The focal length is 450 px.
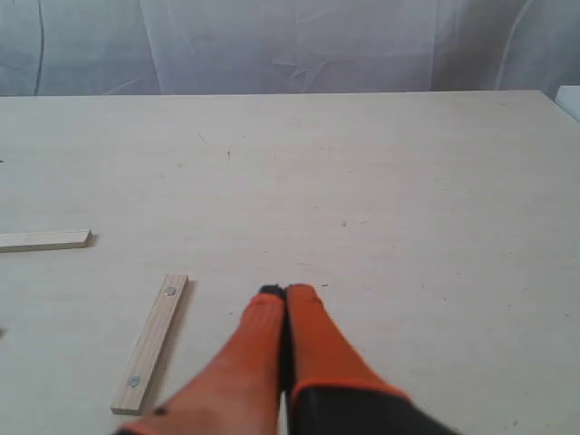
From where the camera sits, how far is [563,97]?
2.084 ft

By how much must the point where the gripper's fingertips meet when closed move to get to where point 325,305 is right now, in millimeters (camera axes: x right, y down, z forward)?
(28, 48, 215)

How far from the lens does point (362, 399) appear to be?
0.068 m

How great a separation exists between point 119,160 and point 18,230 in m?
0.136

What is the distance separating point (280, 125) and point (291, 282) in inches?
11.15

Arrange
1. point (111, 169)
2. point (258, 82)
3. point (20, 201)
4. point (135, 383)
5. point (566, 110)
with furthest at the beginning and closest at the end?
point (258, 82) > point (566, 110) > point (111, 169) > point (20, 201) > point (135, 383)

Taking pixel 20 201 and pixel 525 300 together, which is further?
pixel 20 201

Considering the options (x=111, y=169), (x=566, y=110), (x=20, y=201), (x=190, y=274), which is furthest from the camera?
(x=566, y=110)

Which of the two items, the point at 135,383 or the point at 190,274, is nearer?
the point at 135,383

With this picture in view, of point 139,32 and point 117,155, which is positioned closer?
point 117,155

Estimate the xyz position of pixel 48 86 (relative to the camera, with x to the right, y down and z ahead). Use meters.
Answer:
(-0.442, -0.207, 0.830)

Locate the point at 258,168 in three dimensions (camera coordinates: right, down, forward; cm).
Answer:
(-3.4, -3.4, 49.7)

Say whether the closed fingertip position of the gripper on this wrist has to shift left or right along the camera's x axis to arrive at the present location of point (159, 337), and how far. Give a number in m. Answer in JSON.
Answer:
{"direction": "left", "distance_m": 0.089}

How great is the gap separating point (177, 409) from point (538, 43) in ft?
2.766

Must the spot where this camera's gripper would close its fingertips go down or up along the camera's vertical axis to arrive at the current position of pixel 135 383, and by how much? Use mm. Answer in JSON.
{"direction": "down", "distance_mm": 85}

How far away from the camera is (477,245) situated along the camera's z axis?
38.9 cm

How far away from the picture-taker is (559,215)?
42.3cm

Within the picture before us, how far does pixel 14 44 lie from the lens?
0.786 m

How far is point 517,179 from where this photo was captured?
47.2 centimetres

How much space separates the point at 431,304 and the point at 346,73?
1.738ft

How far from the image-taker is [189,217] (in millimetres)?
426

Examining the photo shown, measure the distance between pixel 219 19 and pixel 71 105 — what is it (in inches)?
10.60

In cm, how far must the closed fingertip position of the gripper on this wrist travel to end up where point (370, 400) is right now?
5.4

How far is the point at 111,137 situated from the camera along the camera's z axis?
0.563 m

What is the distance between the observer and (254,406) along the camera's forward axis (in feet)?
0.213

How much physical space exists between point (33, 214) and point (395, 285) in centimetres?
34.1

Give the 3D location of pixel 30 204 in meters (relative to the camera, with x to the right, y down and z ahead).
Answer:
(-0.255, 0.006, 0.445)
